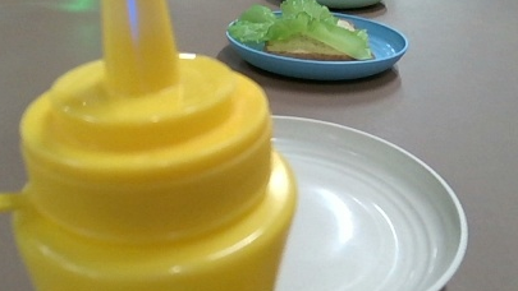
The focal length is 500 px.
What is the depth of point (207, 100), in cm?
6.3
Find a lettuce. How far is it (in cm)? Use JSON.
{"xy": [306, 18], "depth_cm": 49.5}
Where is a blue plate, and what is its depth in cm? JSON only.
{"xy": [388, 44], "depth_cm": 56.8}
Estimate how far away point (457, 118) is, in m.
0.432
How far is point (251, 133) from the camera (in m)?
0.064
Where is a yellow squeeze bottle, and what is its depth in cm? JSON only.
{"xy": [155, 212], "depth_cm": 6.0}
